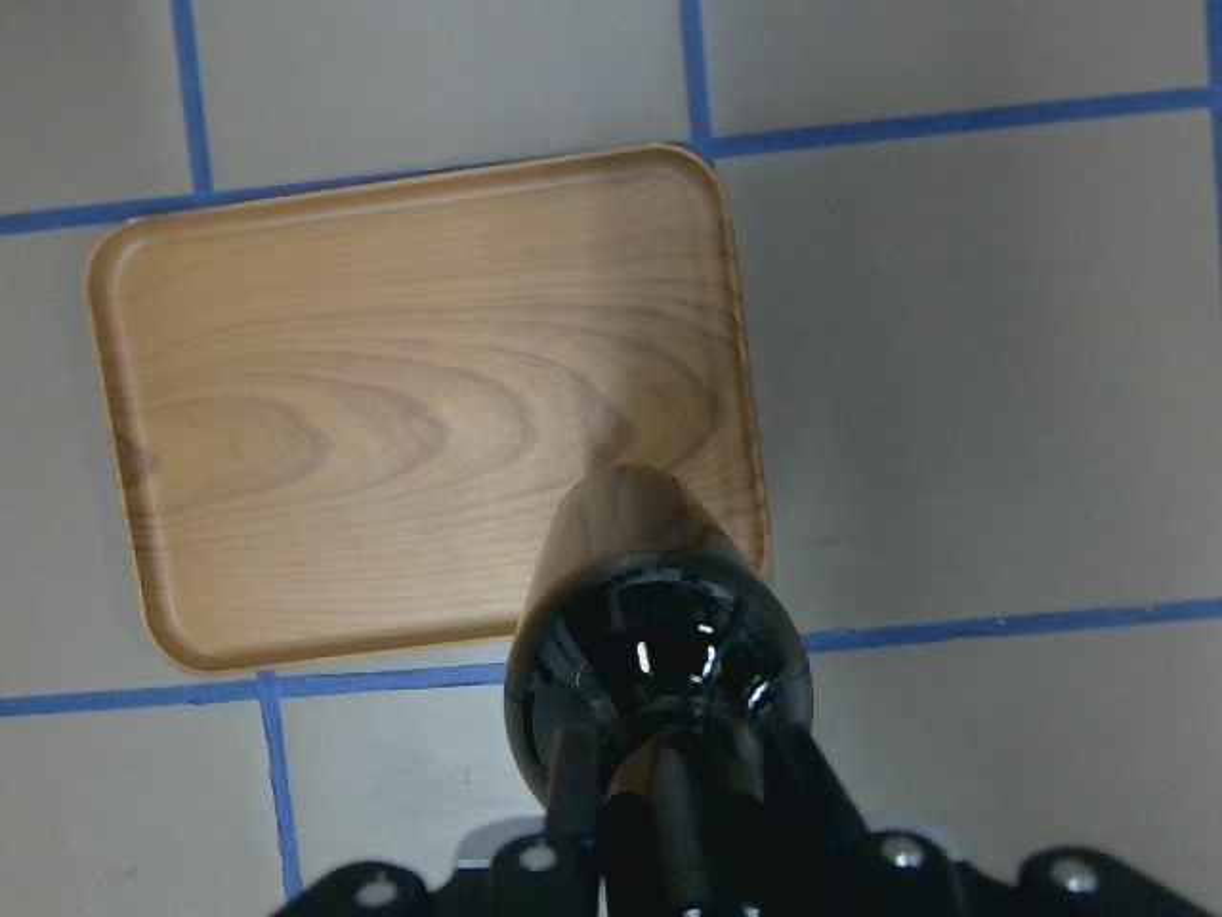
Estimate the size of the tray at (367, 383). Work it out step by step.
Actual size: about 31.2 cm
Edges: (116, 456), (746, 366)
Size in the image = sqrt((746 - 116)^2 + (456 - 366)^2) = 636 px
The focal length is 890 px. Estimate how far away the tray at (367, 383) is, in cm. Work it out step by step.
Distance = focal length * actual size / size in the image = 890 * 31.2 / 636 = 43.7 cm
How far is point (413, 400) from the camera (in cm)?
43.1
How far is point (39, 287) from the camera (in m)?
0.436
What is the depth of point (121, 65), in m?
0.426
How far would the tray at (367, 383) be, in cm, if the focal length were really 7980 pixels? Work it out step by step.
Distance = focal length * actual size / size in the image = 7980 * 31.2 / 636 = 391.5 cm
